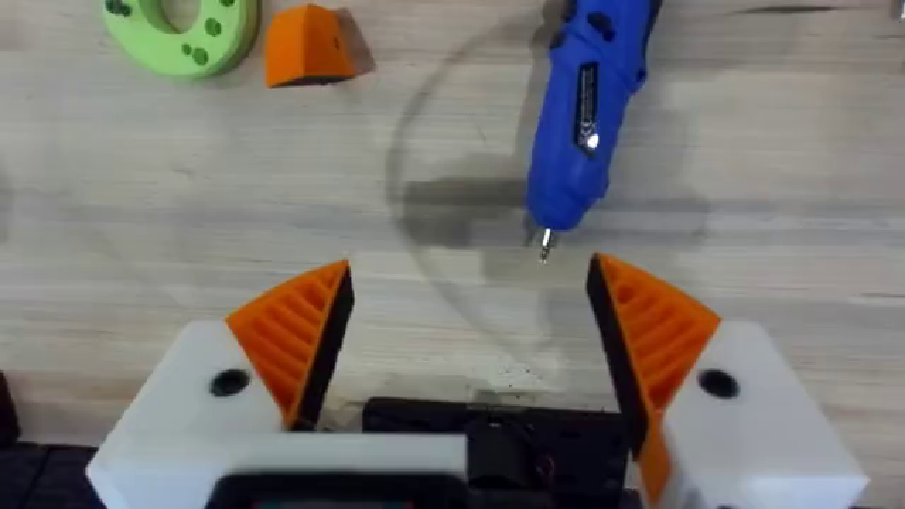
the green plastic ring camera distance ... 30 centimetres
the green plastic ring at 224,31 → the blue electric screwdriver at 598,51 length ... 21 centimetres
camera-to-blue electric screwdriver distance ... 27 centimetres
